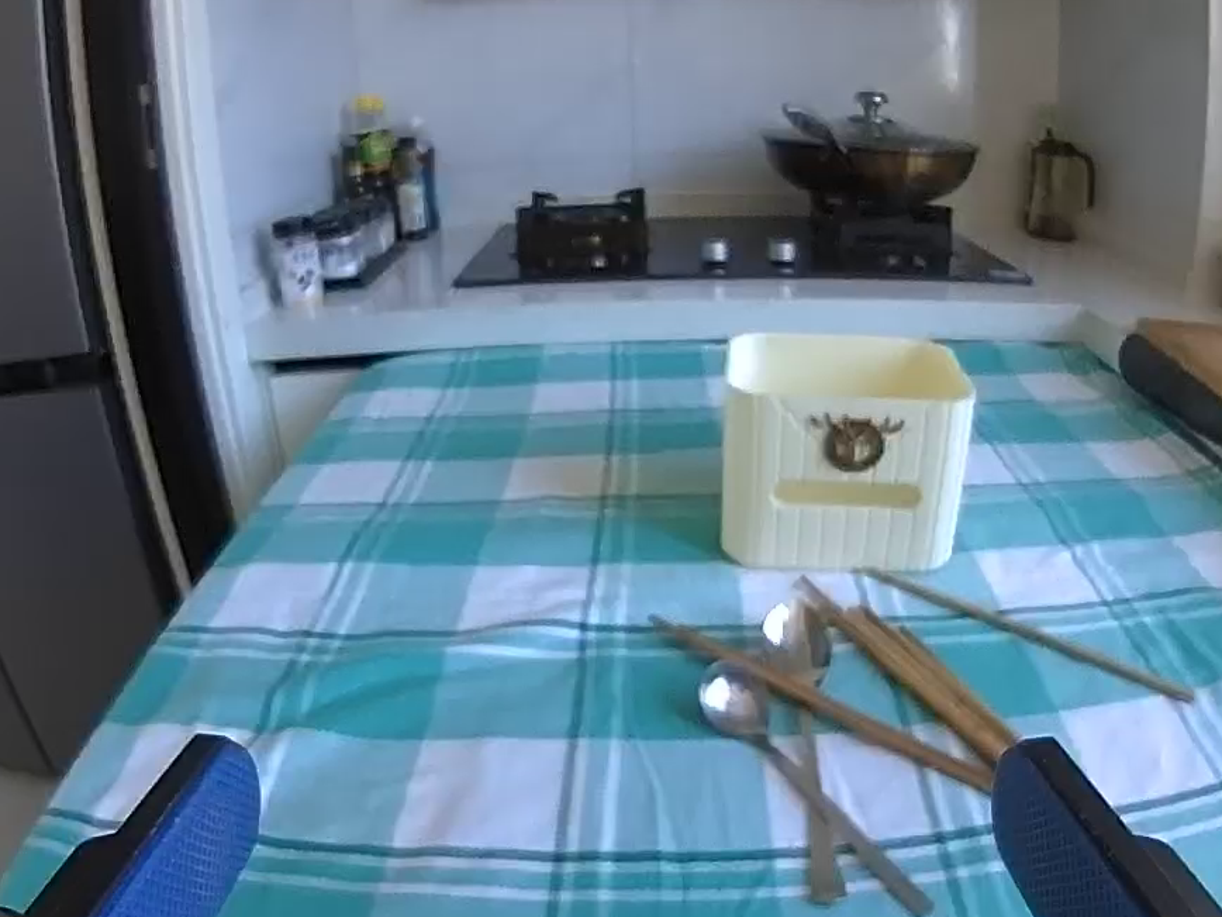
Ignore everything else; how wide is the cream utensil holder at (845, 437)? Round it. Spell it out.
Sixteen centimetres.
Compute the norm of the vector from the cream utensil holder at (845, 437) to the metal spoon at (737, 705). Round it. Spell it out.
Nineteen centimetres.
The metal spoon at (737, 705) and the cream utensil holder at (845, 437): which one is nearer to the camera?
The metal spoon.
